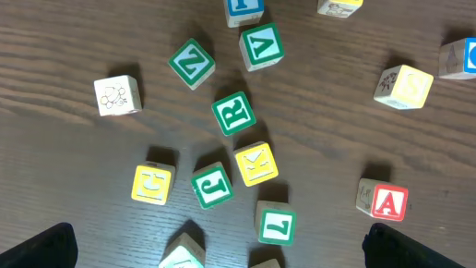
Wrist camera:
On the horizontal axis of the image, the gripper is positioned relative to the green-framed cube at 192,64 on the right.
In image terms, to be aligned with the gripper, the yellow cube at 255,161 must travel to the left.
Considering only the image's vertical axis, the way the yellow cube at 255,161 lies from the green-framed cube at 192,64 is down.
